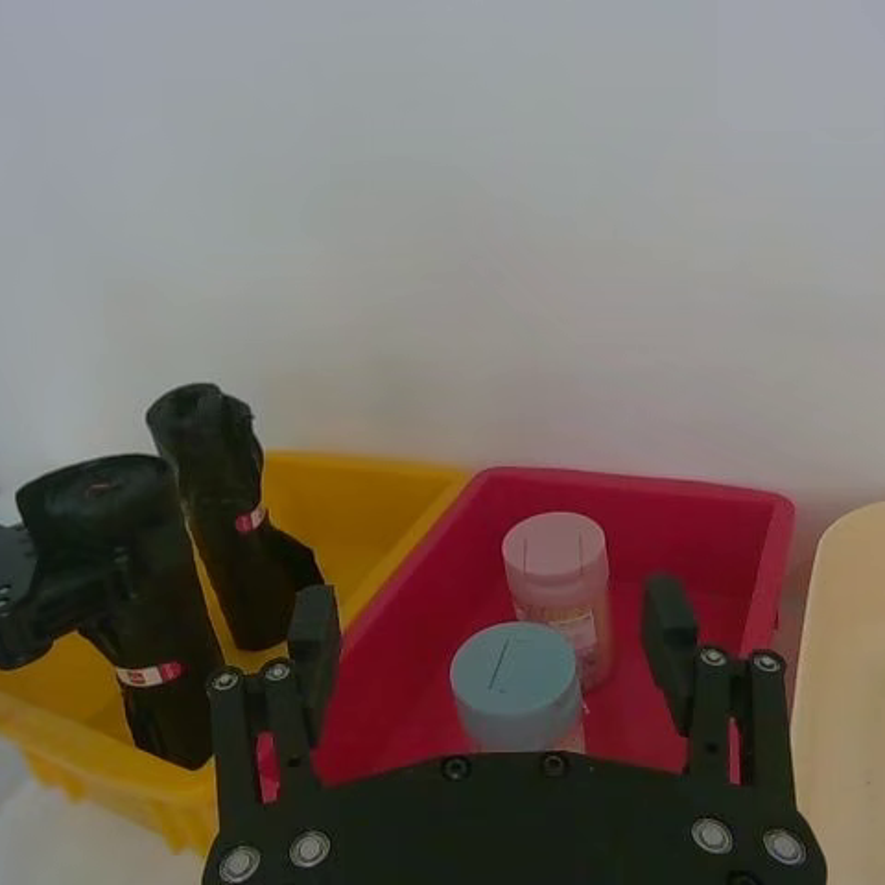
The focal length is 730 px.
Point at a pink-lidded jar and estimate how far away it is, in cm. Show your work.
Location: (554, 554)
Opposite edges: (514, 607), (608, 597)
Apparent span = sqrt((608 - 514)^2 + (607 - 597)^2) = 95 px
Real span: about 4.4 cm
Distance = focal length * real span / apparent span = 730 * 4.4 / 95 = 33.8 cm
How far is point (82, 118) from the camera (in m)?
0.472
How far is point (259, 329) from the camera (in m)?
0.491
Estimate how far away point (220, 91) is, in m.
0.413
